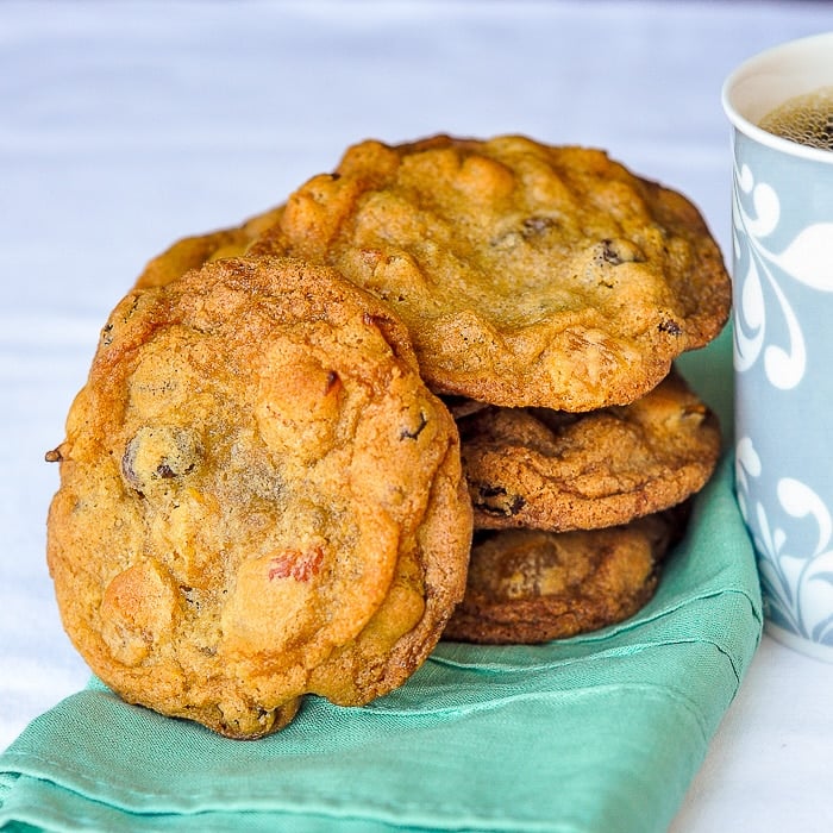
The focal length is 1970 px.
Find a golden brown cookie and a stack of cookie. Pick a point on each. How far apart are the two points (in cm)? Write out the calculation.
Golden brown cookie: at (255, 498), depth ≈ 37.7 cm
Stack of cookie: at (362, 417), depth ≈ 37.3 cm
Gap in the image plane ≈ 2.6 cm
Depth gap = 37.7 − 37.3 = 0.4 cm
Straight-line distance = √(gap in the image plane² + depth gap²) = √(2.6² + 0.4²) = 2.6 cm
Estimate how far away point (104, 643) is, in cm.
38.7
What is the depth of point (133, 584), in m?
0.379
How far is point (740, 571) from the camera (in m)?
0.408
